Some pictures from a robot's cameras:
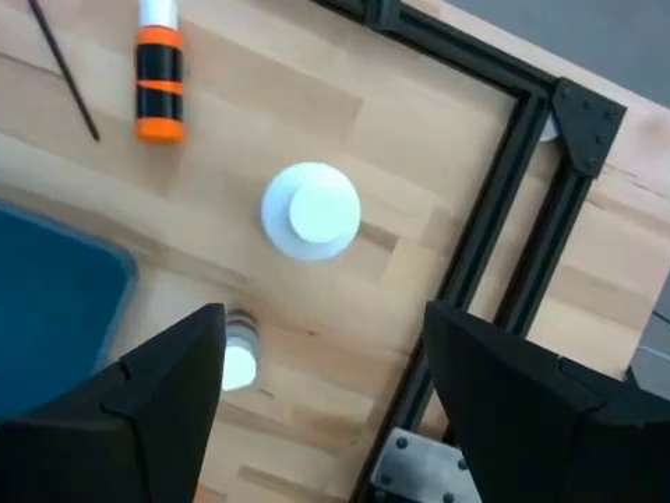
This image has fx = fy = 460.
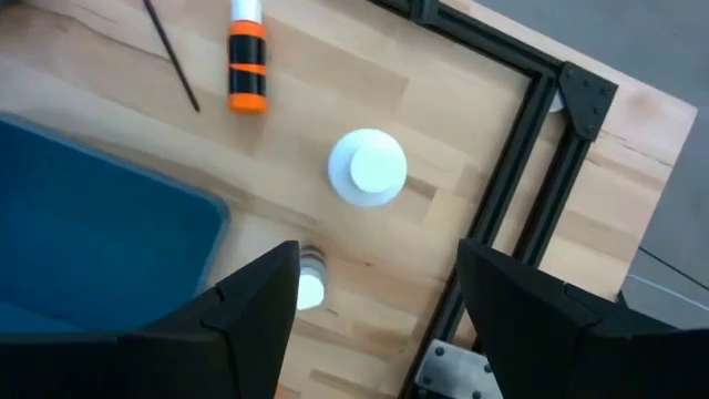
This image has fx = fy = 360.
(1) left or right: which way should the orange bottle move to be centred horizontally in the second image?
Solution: right
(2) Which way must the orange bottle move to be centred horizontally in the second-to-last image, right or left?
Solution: right
